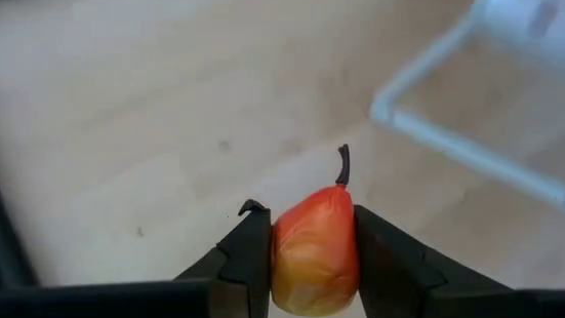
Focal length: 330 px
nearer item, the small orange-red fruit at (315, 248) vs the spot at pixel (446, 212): the small orange-red fruit at (315, 248)
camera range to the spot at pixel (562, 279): 10.6 in
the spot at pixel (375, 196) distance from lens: 10.2 in
